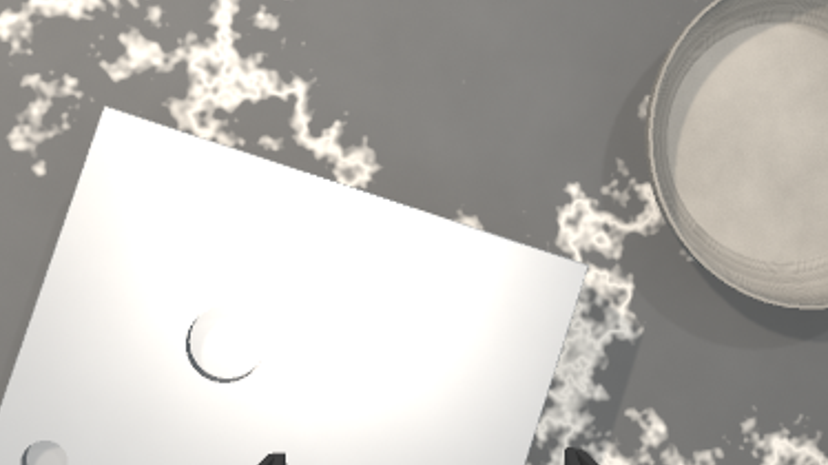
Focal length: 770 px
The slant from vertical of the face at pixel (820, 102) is 90°.
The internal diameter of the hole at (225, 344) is 1 inch.
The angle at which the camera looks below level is 84°.
